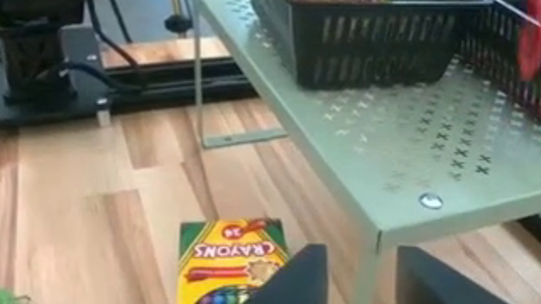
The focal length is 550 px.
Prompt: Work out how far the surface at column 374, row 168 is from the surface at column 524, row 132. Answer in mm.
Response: ~93 millimetres

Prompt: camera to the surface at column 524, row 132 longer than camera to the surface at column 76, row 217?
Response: No

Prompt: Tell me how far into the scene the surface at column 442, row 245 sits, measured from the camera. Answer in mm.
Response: ~423 millimetres

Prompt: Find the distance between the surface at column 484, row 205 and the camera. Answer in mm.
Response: ~220 millimetres

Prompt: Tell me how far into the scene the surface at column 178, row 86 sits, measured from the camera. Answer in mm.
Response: ~596 millimetres

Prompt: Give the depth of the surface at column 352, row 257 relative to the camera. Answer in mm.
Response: ~410 millimetres

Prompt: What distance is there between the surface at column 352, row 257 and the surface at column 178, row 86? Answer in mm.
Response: ~286 millimetres

